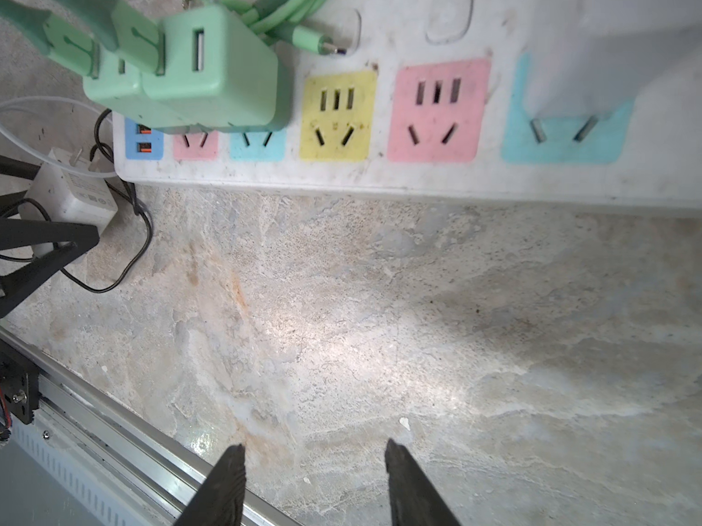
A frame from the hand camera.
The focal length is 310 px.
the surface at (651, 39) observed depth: 0.071 meters
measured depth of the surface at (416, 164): 0.133 meters
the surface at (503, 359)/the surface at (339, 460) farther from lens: The surface at (339, 460)
